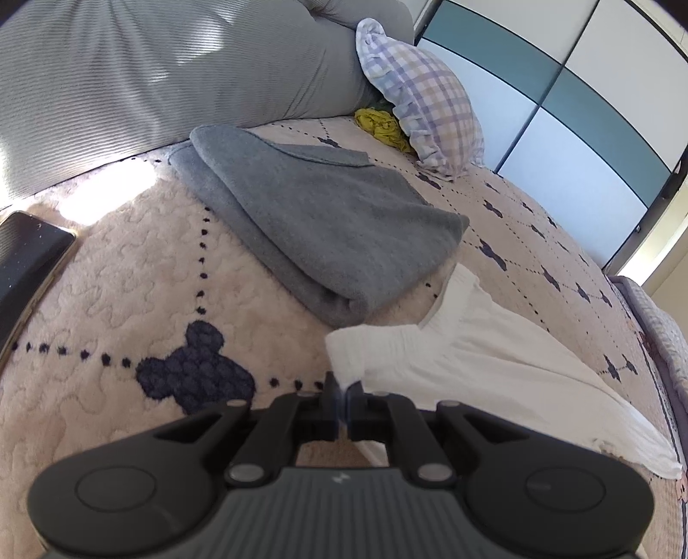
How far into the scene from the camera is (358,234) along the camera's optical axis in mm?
265

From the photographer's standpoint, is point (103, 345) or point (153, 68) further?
point (153, 68)

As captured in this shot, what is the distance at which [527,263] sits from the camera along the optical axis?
537 millimetres

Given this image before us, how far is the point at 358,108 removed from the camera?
691 mm

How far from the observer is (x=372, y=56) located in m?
0.57

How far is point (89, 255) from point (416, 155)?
718mm

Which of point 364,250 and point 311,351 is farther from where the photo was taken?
point 364,250

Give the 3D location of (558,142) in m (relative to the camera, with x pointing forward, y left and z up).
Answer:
(1.278, -1.174, 0.860)

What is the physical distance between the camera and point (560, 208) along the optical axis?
1445 millimetres

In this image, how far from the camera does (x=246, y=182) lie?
23.6cm

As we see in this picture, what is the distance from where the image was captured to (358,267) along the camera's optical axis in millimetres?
220

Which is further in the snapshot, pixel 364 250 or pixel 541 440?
pixel 364 250

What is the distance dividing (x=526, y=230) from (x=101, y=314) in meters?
0.86

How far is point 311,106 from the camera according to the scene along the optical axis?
1.744 ft

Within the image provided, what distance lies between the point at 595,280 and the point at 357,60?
0.97 metres

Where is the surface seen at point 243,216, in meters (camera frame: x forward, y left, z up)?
(0.231, 0.074, 0.065)

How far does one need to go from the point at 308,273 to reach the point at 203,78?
0.876 ft

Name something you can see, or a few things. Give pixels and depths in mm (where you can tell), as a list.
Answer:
- phone (30, 254)
- trousers (494, 366): 238 mm
- pillow (430, 102): 602 mm
- folded grey sweater (336, 227): 261 mm
